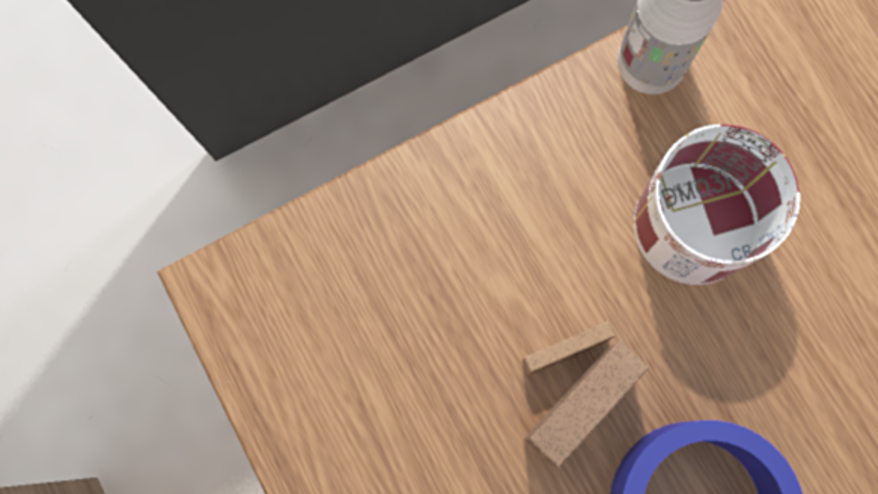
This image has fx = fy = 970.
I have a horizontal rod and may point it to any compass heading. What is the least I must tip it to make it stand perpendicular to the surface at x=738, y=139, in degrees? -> 0
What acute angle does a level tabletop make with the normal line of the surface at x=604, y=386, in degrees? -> 90
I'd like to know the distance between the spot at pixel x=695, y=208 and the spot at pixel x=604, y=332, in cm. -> 10
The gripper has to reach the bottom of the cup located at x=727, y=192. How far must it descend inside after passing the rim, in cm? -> 8
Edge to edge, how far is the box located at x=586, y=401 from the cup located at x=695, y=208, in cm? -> 6
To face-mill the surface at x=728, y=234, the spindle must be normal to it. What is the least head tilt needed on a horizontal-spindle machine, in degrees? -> 90
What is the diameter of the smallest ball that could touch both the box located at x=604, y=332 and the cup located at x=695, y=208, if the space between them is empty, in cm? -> 5
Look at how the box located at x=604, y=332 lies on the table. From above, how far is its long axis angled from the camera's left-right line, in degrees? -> 23
